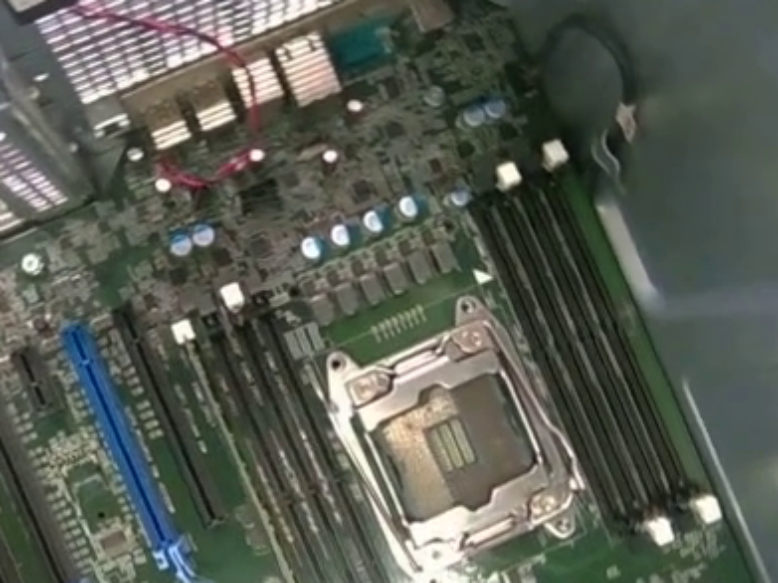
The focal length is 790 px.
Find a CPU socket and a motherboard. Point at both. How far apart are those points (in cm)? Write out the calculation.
CPU socket: pixel (452, 438), depth: about 31.0 cm
Motherboard: pixel (341, 385), depth: about 30.8 cm
Gap across the image: about 4.9 cm
Depth gap = 31.0 - 30.8 = 0.2 cm
Distance = sqrt(gap across the image^2 + depth gap^2) = sqrt(4.9^2 + 0.2^2) = 4.9 cm
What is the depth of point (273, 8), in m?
0.26
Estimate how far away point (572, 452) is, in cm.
30.6
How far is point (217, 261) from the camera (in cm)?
30.8
